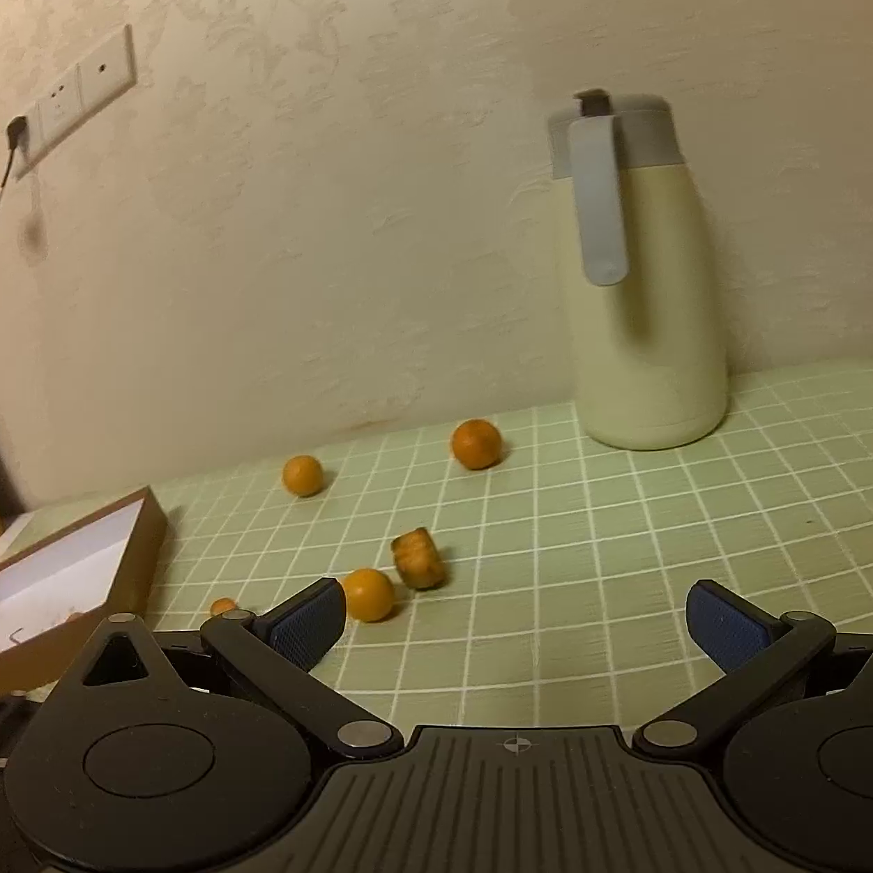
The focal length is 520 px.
If you number the objects in this photo along a horizontal line so that the orange fruit seen at (x=477, y=443) gets a larger number than the cream thermos jug, do you start counting from the left or right? -> Right
If held right in front of the wrist camera, which would block less of the view, the cream thermos jug or the orange fruit seen at (x=477, y=443)? -> The orange fruit
From the camera, which is not to the left of the other, the orange fruit seen at (x=477, y=443) or the cream thermos jug? -> The cream thermos jug
Does the orange fruit seen at (x=477, y=443) need a smaller clear spot on the shelf than the cream thermos jug before the robot sets it down? -> Yes
When a scanner sweeps this picture from top to bottom, does it reach the cream thermos jug earlier than the orange fruit seen at (x=477, y=443)? -> Yes
